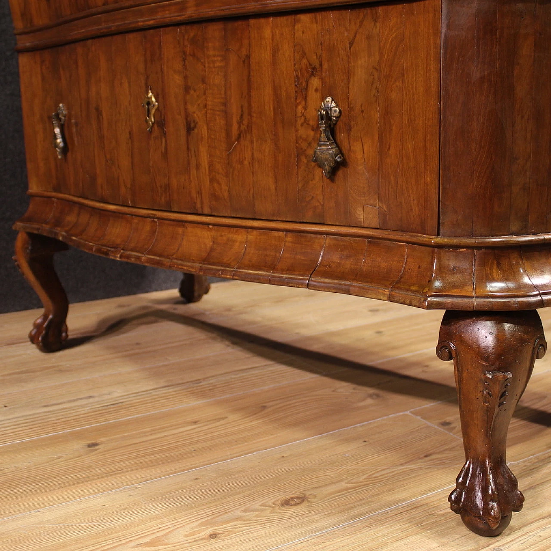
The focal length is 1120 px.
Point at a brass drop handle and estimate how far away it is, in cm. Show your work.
Location: (326, 139)
Endpoints: (326, 177), (329, 96)
Size in pixels = sqrt((329 - 326)**2 + (177 - 96)**2) = 81 px
Actual size ~ 9.8 cm
Depth = focal length * actual size / size in pixels = 1120 * 9.8 / 81 = 135.5 cm
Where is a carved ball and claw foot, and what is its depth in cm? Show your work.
Location: (489, 406)
Endpoints: (482, 535), (492, 312)
Size in pixels = sqrt((492 - 482)**2 + (535 - 312)**2) = 223 px
Actual size ~ 25.8 cm
Depth = focal length * actual size / size in pixels = 1120 * 25.8 / 223 = 129.6 cm
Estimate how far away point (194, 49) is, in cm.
148.6
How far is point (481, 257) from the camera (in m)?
1.262
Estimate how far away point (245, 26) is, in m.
1.412
